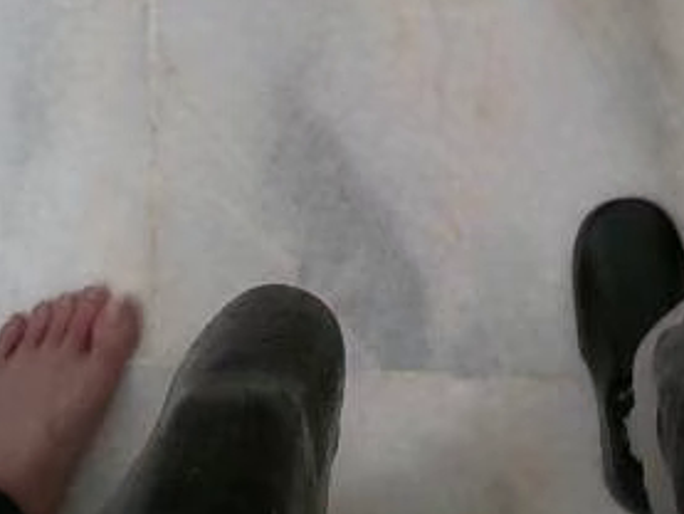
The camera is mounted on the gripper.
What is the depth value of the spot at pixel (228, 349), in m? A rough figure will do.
0.09m.
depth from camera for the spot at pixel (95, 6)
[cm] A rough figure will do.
65cm.
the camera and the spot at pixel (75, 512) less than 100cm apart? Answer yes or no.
Yes.
